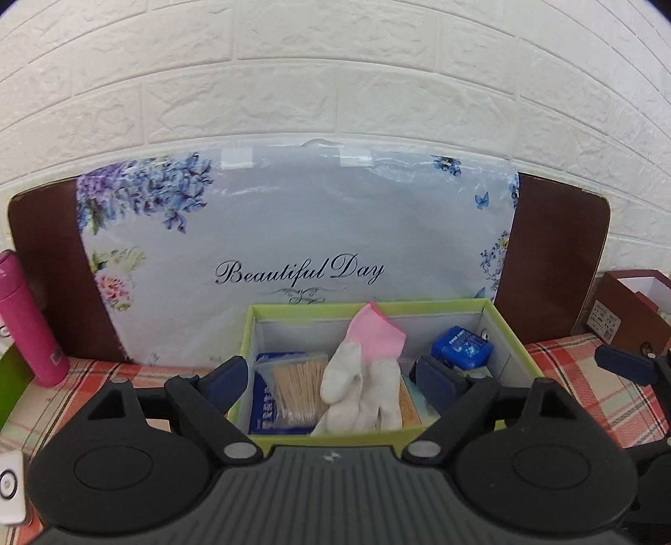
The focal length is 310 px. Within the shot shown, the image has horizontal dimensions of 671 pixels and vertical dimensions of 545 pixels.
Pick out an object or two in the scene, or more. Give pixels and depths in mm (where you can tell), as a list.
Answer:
- pink cuff (377, 337): 317 mm
- checked cloth (587, 390): 305 mm
- green box (377, 308): 334 mm
- pink bottle (25, 323)
- brown box (629, 310)

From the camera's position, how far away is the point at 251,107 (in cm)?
25.2

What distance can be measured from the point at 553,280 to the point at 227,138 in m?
0.44

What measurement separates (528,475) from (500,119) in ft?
1.15

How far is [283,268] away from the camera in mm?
310

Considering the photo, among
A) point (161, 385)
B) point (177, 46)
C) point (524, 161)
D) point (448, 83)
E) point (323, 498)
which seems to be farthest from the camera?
point (161, 385)

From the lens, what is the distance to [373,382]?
295 millimetres

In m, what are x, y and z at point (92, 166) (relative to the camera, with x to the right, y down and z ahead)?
(-0.264, -0.129, 0.250)

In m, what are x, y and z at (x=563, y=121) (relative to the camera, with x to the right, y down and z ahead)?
(0.291, -0.204, 0.271)

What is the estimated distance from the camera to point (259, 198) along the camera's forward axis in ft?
0.90

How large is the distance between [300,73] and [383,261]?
0.20m

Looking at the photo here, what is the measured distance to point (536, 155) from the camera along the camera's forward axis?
0.29m

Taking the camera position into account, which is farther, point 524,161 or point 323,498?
point 524,161

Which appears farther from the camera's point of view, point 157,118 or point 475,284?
point 475,284

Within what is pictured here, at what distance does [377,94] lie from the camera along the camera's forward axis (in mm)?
256

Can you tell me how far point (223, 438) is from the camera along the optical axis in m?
0.06

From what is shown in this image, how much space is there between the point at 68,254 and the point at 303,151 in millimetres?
300

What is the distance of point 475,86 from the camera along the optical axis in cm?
25.3
